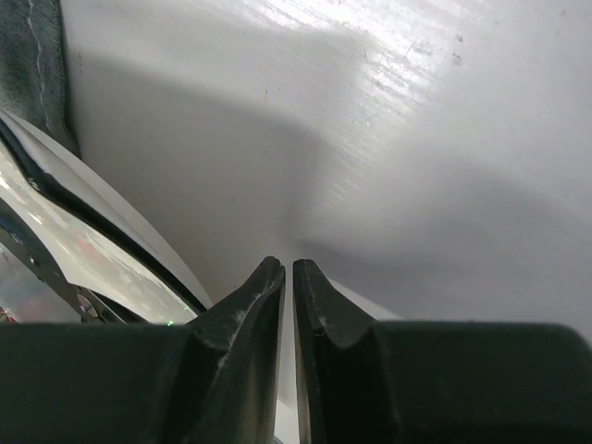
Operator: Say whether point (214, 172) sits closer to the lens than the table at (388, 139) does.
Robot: No.
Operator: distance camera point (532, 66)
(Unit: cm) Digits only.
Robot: 7.7
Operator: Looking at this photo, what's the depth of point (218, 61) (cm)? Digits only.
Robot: 12.3
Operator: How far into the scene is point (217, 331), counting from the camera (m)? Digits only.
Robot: 0.074
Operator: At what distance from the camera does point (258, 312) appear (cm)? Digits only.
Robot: 8.7
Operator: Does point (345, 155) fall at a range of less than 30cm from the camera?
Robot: Yes.
